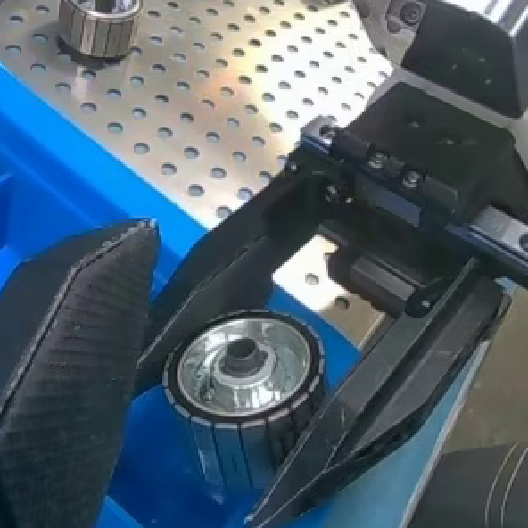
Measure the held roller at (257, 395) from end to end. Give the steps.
Physical size ≈ 3.2 cm
Endpoints: (187, 429), (325, 363)
Size in pixels = √((325 − 187)² + (429 − 363)²) = 153 px
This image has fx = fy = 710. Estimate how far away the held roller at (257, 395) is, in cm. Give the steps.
Distance = focal length × physical size ÷ size in pixels = 710 × 3.2 ÷ 153 = 14.8 cm
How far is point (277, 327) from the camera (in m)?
0.16
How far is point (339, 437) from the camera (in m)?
0.14
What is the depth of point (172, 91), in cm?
32.5
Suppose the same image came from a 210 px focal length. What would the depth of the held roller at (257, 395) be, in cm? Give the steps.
Distance = focal length × physical size ÷ size in pixels = 210 × 3.2 ÷ 153 = 4.4 cm
